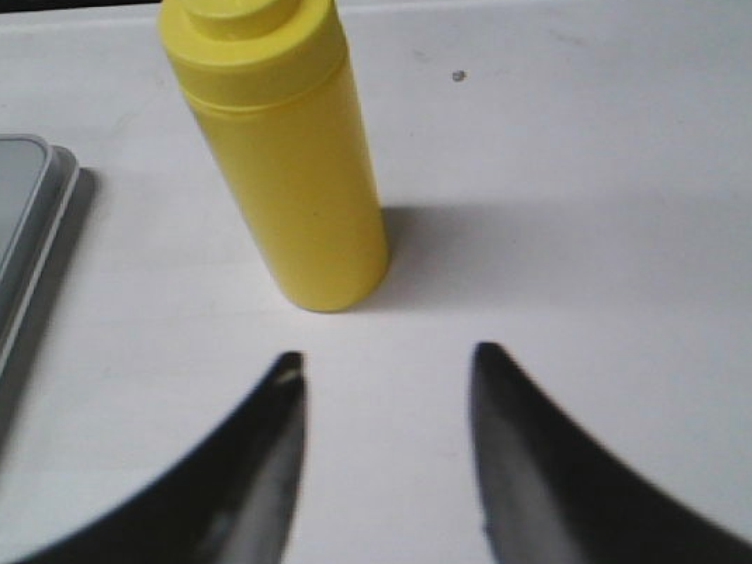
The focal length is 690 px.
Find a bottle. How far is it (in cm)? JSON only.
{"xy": [249, 28], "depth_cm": 22.0}
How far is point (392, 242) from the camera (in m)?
0.372
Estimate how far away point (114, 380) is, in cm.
33.8
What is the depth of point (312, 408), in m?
0.322
